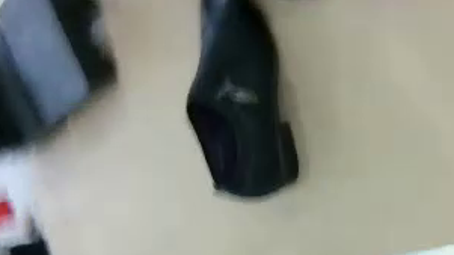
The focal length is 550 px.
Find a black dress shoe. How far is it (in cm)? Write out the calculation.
Location: (240, 130)
Endpoints: (188, 96), (277, 79)
Span in the image = sqrt((277 - 188)^2 + (96 - 79)^2) = 91 px
Actual span ≈ 10.3 cm
Distance from the camera = focal length * actual span / span in the image = 550 * 10.3 / 91 = 62.3 cm
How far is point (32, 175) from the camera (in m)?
1.235
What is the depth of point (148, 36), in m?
0.806
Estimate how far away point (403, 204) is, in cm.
54.2
